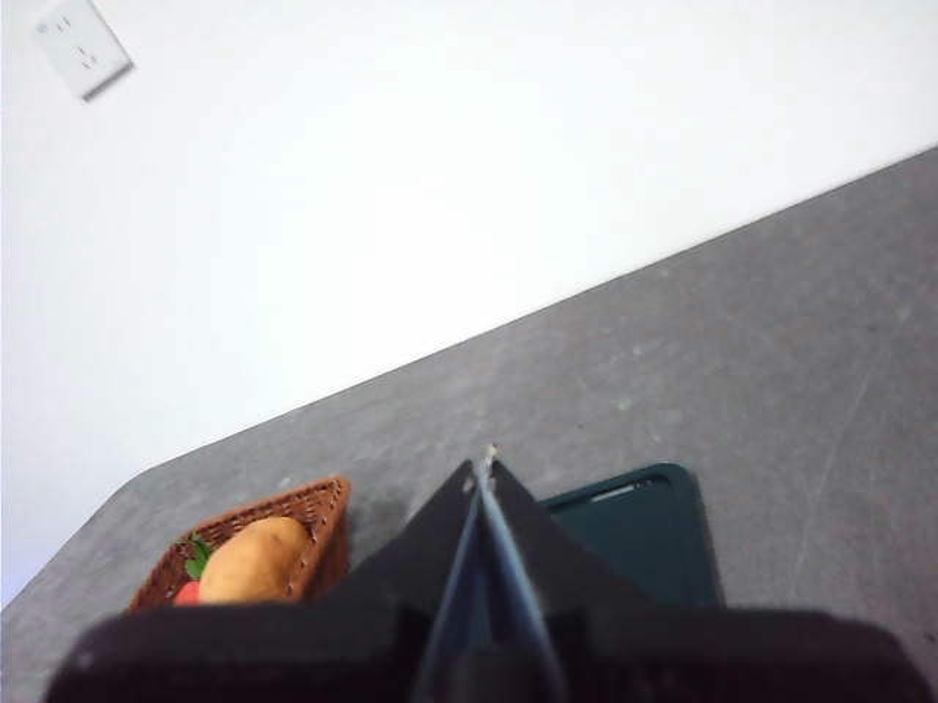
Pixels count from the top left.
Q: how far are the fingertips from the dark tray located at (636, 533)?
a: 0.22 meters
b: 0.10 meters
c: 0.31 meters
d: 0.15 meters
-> c: 0.31 meters
